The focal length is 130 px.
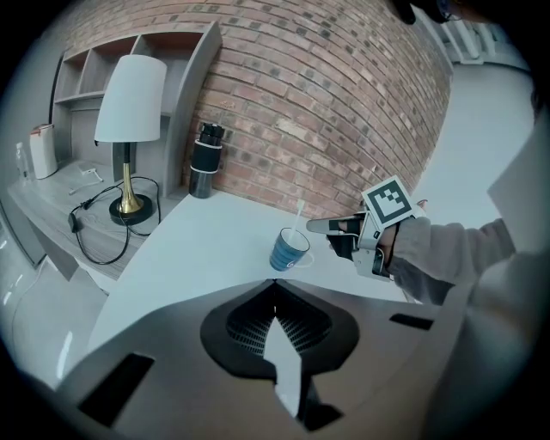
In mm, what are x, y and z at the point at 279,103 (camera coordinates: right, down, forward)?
(18, -418, 379)

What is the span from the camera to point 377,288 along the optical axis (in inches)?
16.27

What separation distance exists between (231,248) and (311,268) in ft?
0.801

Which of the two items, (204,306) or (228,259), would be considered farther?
(228,259)

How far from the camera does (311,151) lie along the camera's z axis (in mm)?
494

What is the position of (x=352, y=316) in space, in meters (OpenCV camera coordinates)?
(0.037, 0.047, 0.048)

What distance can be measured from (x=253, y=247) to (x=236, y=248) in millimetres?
48

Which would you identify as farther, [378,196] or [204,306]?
[378,196]

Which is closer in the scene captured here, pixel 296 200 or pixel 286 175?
pixel 286 175

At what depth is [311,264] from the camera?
39.4cm

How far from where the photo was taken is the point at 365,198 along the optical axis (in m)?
0.173

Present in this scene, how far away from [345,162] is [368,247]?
1.666 ft

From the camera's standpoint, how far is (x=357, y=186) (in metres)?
0.610

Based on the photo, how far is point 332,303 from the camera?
61mm

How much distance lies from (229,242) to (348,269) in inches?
17.46

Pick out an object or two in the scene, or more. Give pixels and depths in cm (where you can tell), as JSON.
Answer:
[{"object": "white-shaded lamp", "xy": [129, 103]}, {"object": "brick wall", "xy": [326, 94]}, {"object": "dark bottle", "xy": [204, 160], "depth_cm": 35.0}, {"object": "blue cup", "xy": [288, 250], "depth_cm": 26.5}, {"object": "white toothbrush", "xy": [297, 216]}]

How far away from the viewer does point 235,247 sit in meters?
0.331

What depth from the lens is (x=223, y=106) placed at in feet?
1.179
